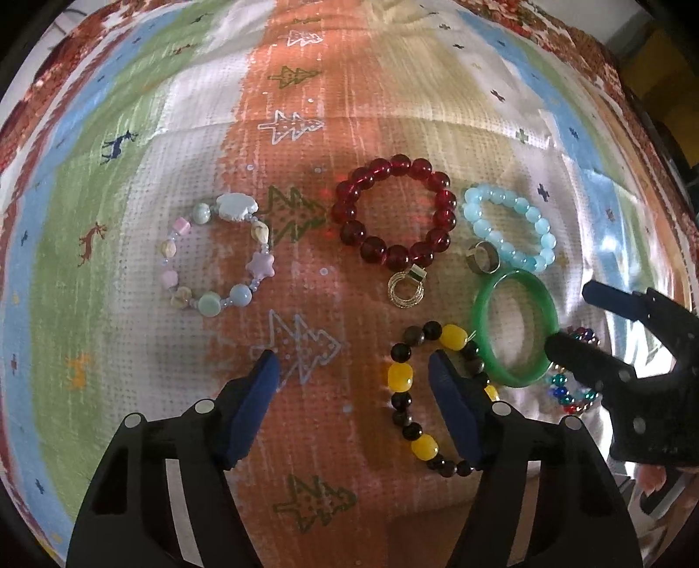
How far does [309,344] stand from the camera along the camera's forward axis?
12.2 cm

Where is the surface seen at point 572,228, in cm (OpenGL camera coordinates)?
(18.4, 5.0, -16.7)

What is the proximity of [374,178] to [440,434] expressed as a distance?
14.4 cm

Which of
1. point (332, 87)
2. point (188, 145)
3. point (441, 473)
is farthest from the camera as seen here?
point (332, 87)

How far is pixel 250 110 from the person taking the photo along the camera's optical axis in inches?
5.74

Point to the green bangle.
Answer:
(516, 328)

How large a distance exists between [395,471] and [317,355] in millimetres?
74

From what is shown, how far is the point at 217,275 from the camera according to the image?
0.120 m

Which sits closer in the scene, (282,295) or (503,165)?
(282,295)

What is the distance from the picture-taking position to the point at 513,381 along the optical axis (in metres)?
0.129

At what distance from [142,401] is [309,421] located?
0.293 ft

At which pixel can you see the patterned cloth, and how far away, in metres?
[306,144], 0.145 metres

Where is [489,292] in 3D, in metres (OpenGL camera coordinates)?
(0.076, -0.002, -0.138)

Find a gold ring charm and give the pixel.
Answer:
(407, 291)

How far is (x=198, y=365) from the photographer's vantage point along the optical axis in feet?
0.354

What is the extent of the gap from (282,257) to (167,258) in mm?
65

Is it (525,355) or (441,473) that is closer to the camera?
(441,473)

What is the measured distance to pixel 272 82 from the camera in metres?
0.155

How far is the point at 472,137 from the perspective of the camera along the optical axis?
0.165 meters

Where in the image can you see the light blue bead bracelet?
(509,230)

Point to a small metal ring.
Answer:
[481,260]

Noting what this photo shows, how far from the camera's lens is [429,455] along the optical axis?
112 millimetres

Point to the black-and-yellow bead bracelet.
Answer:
(409,380)
